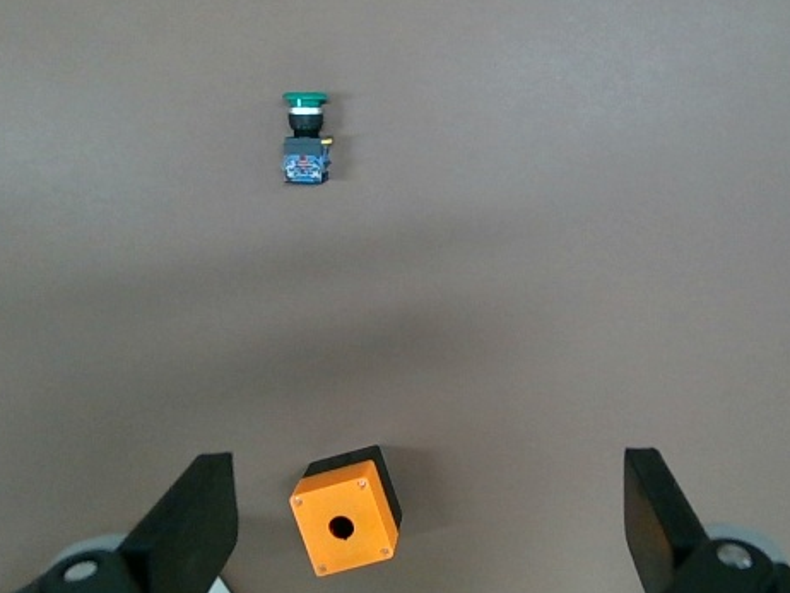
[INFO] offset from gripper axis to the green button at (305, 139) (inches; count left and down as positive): [5.1, -3.3]
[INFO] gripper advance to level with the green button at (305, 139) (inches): 16.4
